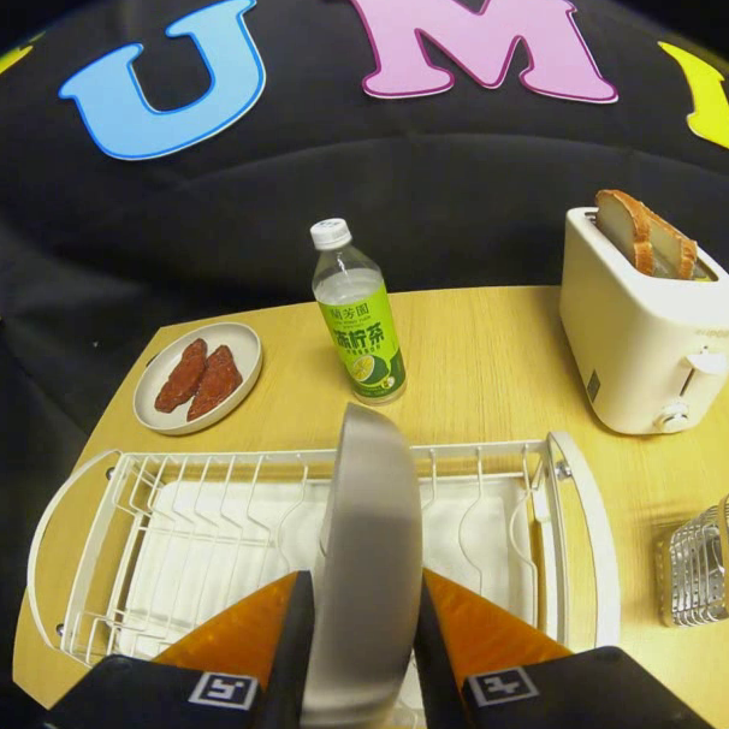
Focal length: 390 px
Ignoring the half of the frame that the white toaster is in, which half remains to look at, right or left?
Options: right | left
left
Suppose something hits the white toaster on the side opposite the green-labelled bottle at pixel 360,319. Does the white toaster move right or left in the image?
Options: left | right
left
